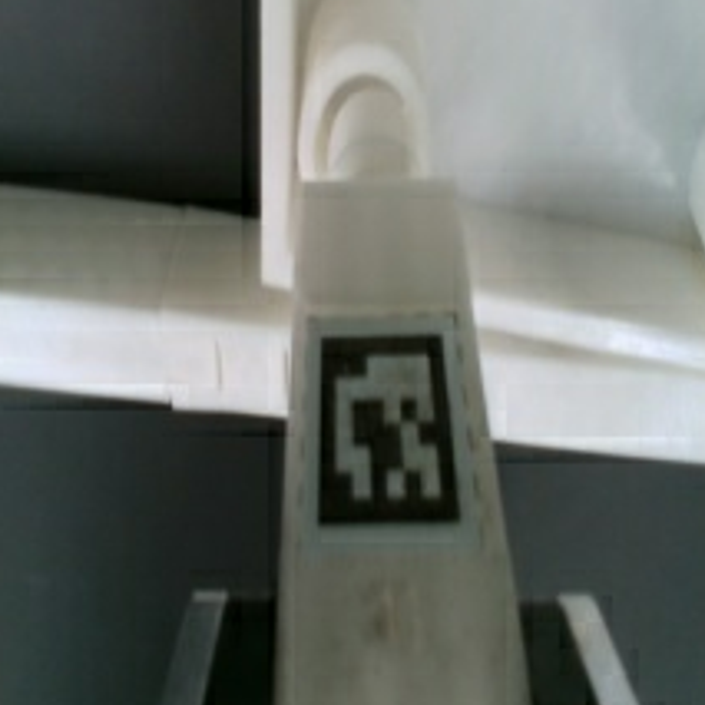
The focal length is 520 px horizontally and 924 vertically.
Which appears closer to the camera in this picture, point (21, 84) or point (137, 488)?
point (21, 84)

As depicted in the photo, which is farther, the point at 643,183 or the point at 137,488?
the point at 137,488

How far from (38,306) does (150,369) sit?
3.1 centimetres

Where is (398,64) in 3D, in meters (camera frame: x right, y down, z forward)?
(0.010, -0.036, 0.117)

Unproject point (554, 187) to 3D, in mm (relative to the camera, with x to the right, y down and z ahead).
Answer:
(62, -28, 160)

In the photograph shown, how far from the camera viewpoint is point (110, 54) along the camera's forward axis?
5.93 inches

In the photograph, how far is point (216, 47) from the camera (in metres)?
0.149

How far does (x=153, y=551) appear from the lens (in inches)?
9.49

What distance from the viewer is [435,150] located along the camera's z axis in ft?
0.512

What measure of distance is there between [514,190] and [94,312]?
0.411 ft

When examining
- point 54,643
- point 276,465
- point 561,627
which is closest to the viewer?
point 561,627

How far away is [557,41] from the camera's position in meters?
0.143

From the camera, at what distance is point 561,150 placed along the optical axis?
0.155 metres

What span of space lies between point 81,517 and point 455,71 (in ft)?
0.631

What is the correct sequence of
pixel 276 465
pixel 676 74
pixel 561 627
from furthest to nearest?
pixel 276 465 > pixel 676 74 > pixel 561 627

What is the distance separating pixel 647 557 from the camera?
9.25 inches

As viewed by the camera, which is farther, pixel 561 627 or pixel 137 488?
pixel 137 488

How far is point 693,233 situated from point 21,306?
0.661ft

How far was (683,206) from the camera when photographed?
162 mm

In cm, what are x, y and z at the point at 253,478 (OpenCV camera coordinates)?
(-4.2, 3.0, 22.1)

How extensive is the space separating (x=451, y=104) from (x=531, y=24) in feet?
0.077

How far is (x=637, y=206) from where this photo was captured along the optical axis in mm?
162
